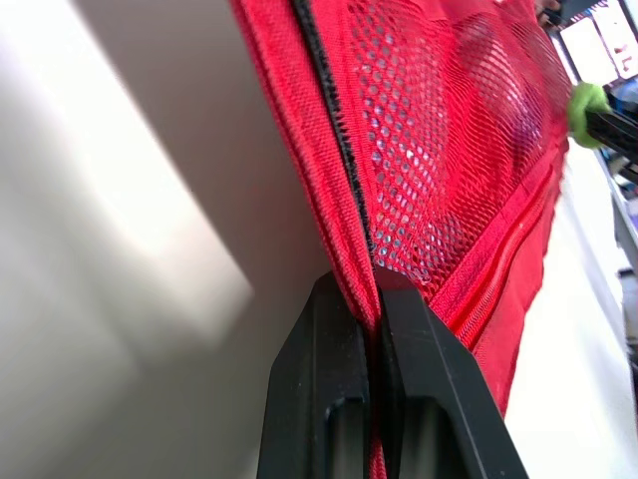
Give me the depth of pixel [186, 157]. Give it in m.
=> Roughly 0.081 meters.
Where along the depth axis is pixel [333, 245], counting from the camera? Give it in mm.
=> Depth: 68 millimeters.
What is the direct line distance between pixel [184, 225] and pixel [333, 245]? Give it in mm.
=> Roughly 31 millimeters in a straight line.
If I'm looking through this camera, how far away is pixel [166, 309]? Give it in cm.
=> 7.2 centimeters.
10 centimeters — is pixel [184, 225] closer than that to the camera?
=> yes
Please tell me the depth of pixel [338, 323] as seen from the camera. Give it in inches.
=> I'd estimate 2.6 inches.
